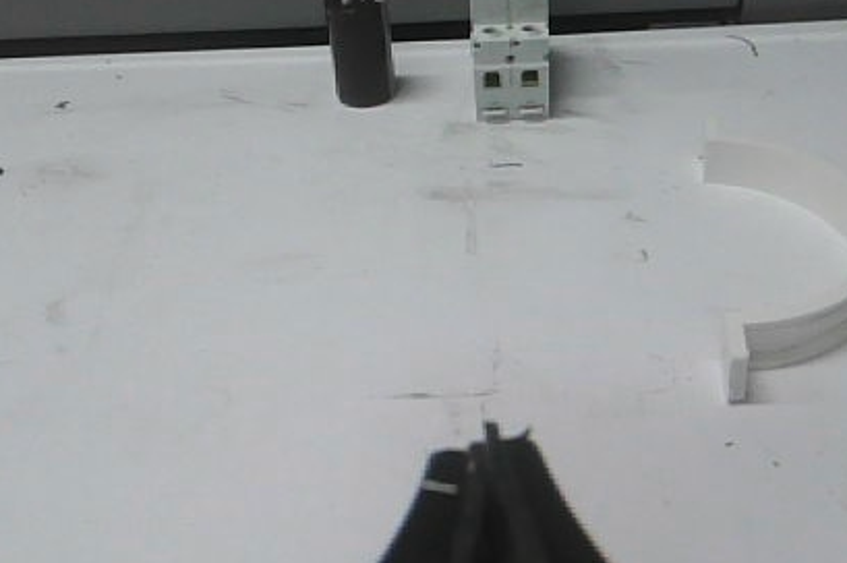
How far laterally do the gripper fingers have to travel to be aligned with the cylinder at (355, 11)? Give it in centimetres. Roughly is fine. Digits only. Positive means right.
-6

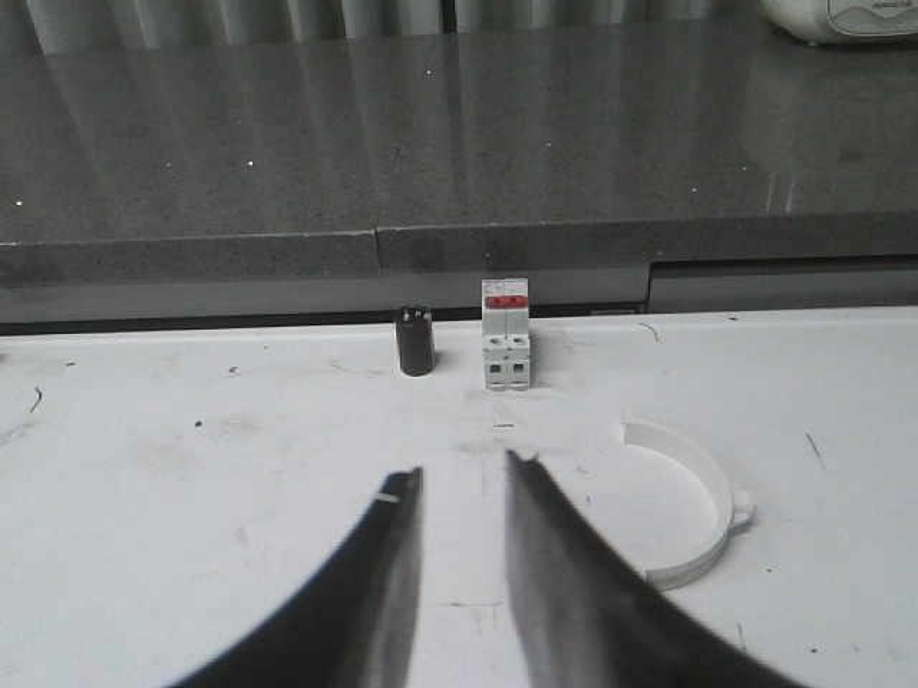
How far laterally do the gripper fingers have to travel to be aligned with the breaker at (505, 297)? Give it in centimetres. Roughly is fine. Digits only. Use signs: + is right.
3

